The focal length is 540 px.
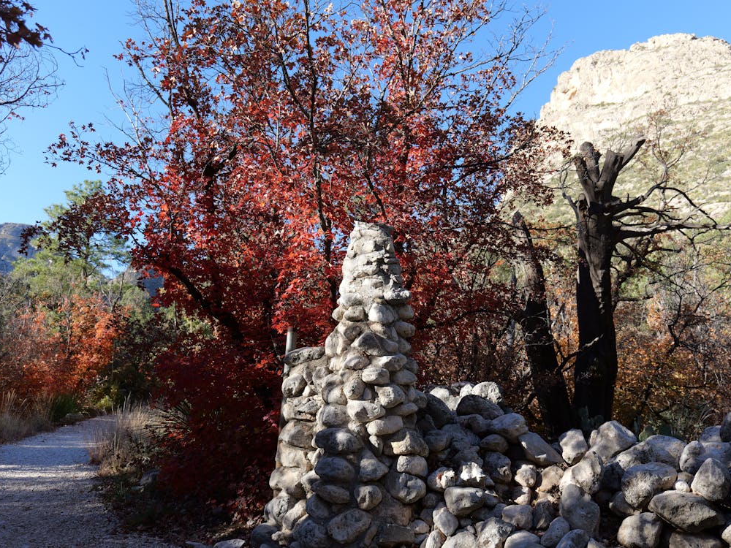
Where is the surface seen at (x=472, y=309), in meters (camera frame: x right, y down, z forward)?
(1.49, 0.49, 7.45)

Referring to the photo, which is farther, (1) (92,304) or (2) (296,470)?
(1) (92,304)

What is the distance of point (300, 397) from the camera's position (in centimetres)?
520

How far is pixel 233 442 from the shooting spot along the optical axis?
6312 mm

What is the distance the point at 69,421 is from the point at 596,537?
565 inches

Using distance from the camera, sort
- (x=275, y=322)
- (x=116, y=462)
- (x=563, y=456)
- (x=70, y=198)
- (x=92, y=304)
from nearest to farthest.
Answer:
1. (x=563, y=456)
2. (x=275, y=322)
3. (x=116, y=462)
4. (x=92, y=304)
5. (x=70, y=198)

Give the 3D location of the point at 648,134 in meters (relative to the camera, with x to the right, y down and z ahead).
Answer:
(7.24, -3.58, 13.59)

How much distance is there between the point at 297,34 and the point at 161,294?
352 centimetres

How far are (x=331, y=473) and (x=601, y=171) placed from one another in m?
6.95

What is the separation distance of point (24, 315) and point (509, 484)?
1790cm

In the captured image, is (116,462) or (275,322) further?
(116,462)

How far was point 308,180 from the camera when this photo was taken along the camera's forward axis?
600 cm

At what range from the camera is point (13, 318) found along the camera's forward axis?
17.2m

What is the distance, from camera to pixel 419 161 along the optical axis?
6.80m

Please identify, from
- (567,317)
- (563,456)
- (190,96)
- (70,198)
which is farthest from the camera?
(70,198)

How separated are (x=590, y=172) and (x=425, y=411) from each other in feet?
18.4

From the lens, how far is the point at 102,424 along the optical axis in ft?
39.8

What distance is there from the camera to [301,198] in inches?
231

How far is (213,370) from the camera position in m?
6.07

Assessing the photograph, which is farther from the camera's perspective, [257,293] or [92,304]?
[92,304]

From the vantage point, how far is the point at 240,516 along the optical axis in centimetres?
592

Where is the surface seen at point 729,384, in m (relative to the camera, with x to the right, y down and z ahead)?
(6.44, 1.96, 9.37)

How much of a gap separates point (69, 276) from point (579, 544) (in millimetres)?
32910
